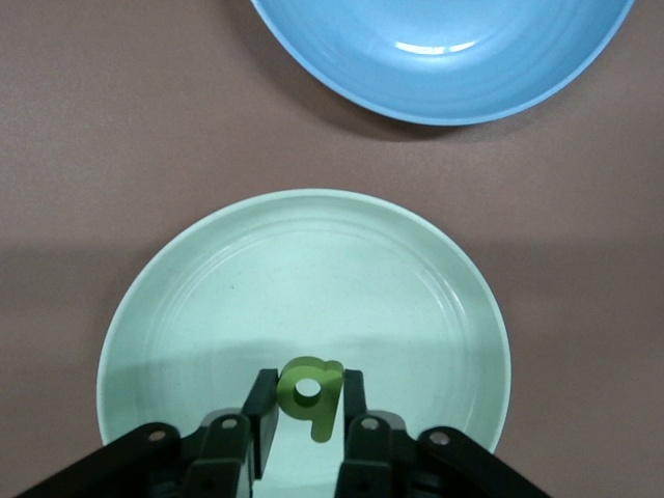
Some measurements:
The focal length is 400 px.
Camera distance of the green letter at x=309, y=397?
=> Approximately 15.2 cm
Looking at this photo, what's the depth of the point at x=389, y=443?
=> Approximately 11.0 cm
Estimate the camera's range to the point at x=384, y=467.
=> Approximately 9.2 cm
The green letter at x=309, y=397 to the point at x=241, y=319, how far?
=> Approximately 6.3 cm
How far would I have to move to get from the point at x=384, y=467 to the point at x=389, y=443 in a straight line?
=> Approximately 1.8 cm
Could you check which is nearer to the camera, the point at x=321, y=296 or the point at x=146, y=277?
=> The point at x=146, y=277
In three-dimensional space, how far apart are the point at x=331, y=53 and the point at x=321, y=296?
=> Approximately 11.3 cm
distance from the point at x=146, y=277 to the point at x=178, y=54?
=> Approximately 10.3 cm
